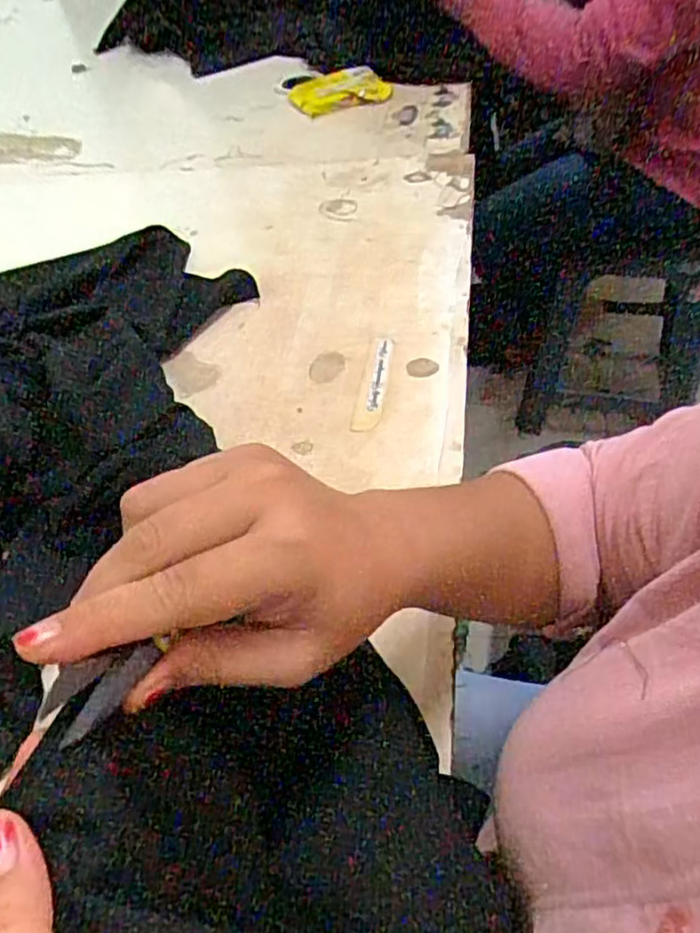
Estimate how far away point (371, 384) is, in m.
0.56
